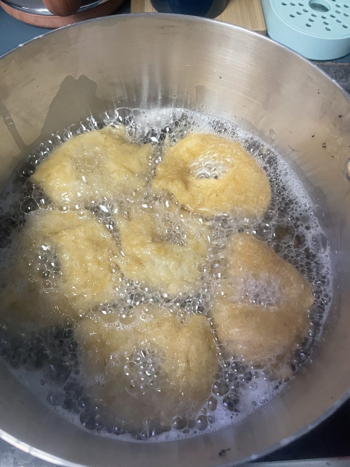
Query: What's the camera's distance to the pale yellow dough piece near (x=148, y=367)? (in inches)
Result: 12.2 inches
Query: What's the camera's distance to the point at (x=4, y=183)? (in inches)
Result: 14.4 inches
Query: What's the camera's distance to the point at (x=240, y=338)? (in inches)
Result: 12.4 inches
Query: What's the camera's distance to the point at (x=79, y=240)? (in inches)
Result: 13.1 inches
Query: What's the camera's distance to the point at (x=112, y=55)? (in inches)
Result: 13.9 inches
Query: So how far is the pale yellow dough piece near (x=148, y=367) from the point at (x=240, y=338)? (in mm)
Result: 67 millimeters
